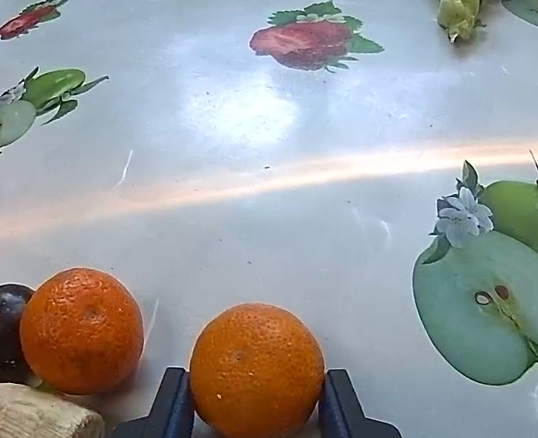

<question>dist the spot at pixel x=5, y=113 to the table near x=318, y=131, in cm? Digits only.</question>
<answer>18.9</answer>
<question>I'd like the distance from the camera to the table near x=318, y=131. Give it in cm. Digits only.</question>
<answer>20.2</answer>
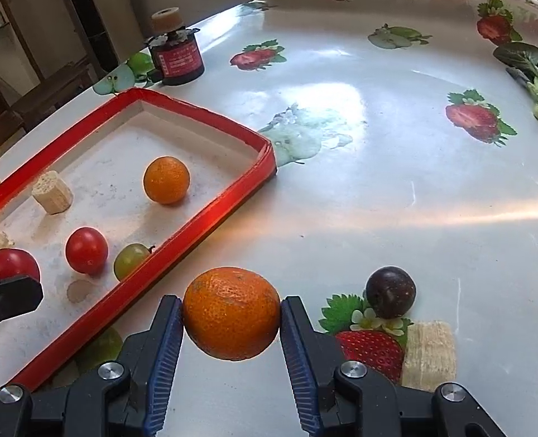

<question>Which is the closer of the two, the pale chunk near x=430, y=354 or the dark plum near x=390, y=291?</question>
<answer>pale chunk</answer>
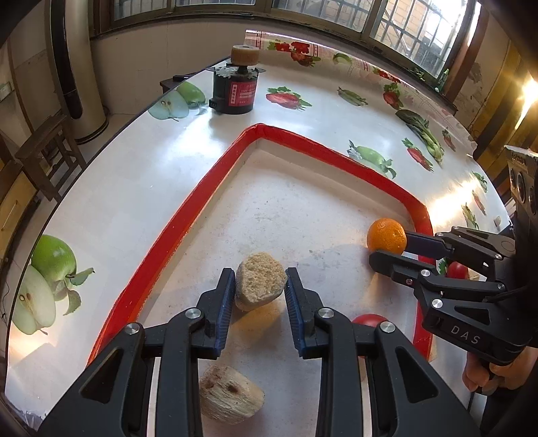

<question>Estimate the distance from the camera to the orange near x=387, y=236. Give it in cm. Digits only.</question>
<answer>13.4</answer>
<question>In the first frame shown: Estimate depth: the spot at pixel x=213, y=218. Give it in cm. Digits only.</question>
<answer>17.4</answer>
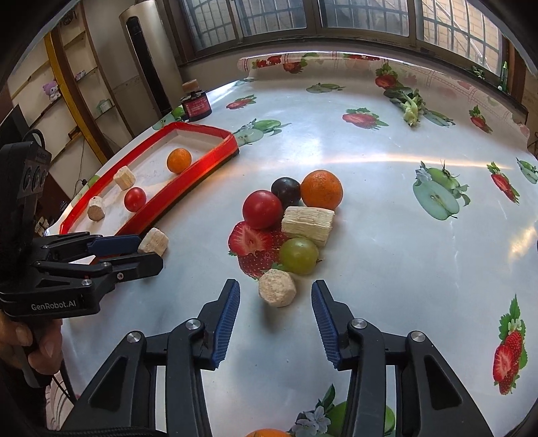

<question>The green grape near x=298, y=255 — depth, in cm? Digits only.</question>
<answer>13.7</answer>
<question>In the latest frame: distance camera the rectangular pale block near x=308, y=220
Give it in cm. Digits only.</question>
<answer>14.7</answer>
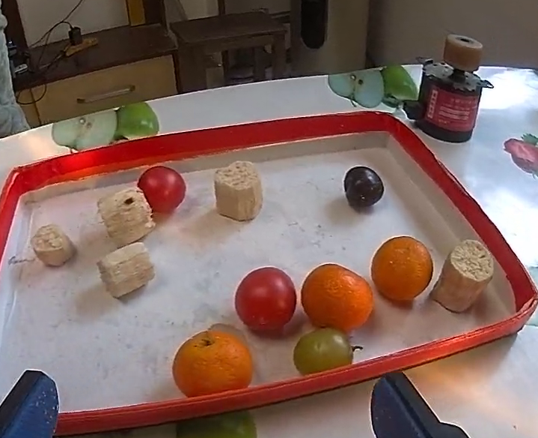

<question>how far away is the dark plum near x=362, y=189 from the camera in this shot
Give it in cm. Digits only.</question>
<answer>29.8</answer>
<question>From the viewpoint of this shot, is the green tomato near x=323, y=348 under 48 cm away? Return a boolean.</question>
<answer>true</answer>
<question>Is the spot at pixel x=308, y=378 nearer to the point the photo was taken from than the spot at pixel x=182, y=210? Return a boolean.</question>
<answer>true</answer>
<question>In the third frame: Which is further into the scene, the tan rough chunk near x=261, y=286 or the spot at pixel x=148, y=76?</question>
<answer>spot at pixel x=148, y=76</answer>
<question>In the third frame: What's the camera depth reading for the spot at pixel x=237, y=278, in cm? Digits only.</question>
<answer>10.6</answer>
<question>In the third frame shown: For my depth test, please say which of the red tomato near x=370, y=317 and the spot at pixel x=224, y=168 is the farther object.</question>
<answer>spot at pixel x=224, y=168</answer>
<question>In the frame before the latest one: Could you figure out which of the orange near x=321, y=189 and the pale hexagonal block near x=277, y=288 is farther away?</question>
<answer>orange</answer>
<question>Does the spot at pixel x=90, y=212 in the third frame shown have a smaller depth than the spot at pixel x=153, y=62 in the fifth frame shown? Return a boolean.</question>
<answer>true</answer>
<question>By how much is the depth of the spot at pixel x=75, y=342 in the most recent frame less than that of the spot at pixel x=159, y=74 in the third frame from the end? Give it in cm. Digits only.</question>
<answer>88.4</answer>
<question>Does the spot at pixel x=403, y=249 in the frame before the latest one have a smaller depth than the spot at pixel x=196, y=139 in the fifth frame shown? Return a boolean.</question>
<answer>true</answer>
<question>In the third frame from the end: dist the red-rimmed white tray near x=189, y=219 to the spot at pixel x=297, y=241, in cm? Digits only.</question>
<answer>8.2</answer>
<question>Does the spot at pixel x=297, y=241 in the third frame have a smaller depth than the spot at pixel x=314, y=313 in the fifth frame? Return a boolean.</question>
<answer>true</answer>
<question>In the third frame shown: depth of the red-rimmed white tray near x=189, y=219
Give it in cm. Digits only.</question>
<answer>13.2</answer>
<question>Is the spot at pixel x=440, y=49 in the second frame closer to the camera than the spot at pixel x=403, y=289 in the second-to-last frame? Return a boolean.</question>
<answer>false</answer>
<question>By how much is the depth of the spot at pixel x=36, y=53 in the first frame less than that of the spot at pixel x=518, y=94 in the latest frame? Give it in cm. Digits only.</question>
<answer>17.4</answer>
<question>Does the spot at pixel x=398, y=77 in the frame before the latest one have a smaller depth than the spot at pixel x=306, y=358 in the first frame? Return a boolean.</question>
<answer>false</answer>
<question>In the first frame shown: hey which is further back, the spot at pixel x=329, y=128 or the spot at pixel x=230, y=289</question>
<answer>spot at pixel x=329, y=128</answer>
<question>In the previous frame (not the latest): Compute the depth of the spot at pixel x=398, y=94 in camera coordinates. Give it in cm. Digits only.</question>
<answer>30.1</answer>
